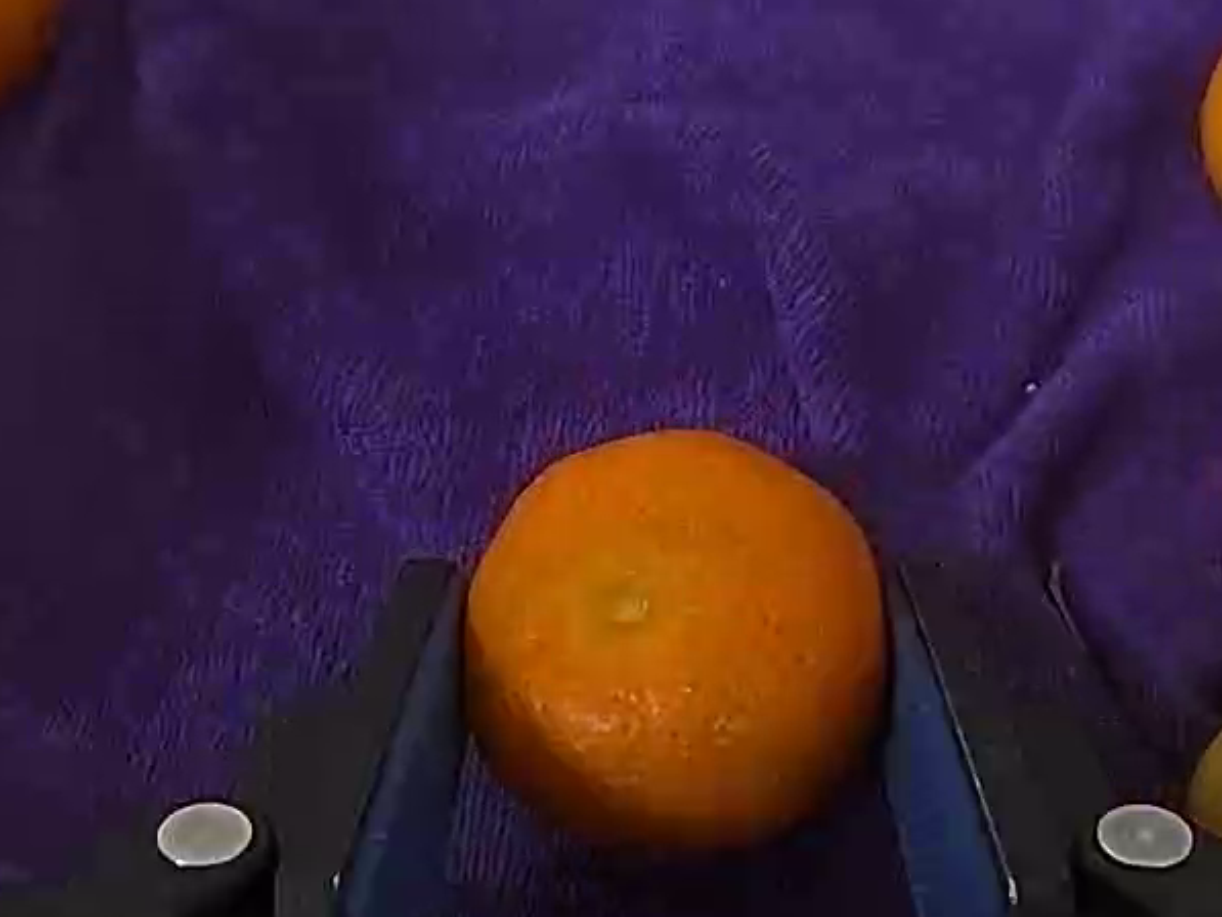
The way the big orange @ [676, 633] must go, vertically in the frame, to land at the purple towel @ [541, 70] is up.
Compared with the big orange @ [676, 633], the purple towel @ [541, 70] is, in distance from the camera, farther.
